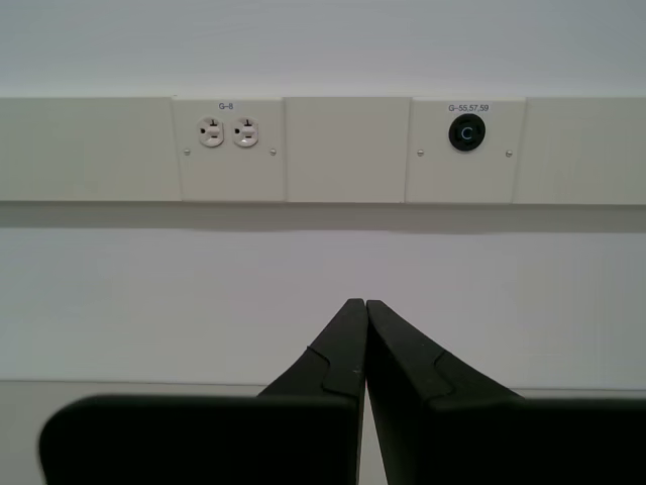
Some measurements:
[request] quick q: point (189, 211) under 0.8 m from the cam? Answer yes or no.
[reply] Yes.
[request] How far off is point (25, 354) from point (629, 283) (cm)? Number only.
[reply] 86.2
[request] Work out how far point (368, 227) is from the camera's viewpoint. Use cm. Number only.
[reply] 51.6
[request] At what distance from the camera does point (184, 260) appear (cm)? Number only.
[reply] 52.1
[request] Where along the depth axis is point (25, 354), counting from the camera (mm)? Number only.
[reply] 564
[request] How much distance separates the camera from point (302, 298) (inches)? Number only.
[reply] 21.5
